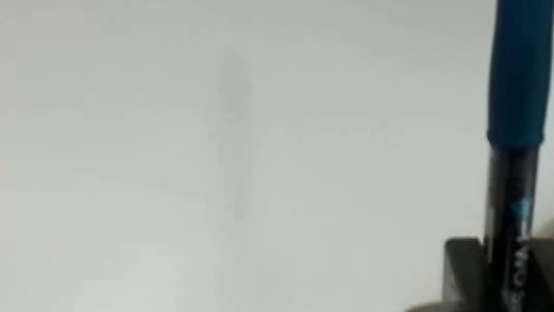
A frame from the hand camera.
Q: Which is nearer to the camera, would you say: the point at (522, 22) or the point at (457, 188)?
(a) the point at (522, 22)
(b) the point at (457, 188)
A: (a) the point at (522, 22)
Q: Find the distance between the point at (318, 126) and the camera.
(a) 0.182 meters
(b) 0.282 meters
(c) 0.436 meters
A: (b) 0.282 meters
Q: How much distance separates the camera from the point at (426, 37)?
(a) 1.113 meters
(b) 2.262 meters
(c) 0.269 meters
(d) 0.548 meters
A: (c) 0.269 meters
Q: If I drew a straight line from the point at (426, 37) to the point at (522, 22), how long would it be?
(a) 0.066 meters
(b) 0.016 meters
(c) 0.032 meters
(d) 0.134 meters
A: (d) 0.134 meters
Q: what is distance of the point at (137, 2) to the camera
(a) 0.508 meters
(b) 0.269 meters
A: (b) 0.269 meters
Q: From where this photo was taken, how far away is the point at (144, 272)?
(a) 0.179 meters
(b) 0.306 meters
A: (b) 0.306 meters
